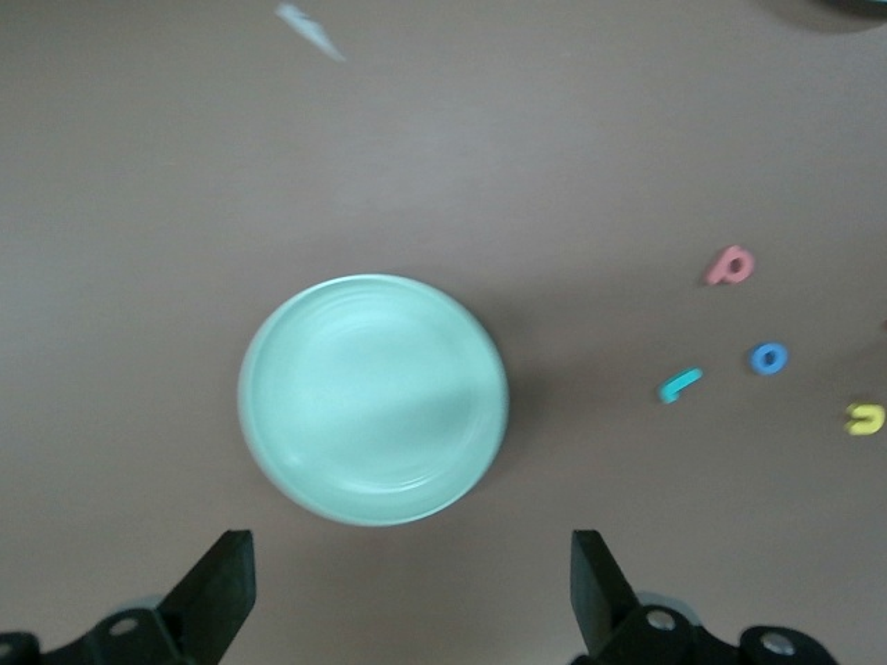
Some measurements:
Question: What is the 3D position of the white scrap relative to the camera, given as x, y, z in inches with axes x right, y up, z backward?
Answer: [-3.7, 8.6, -14.8]

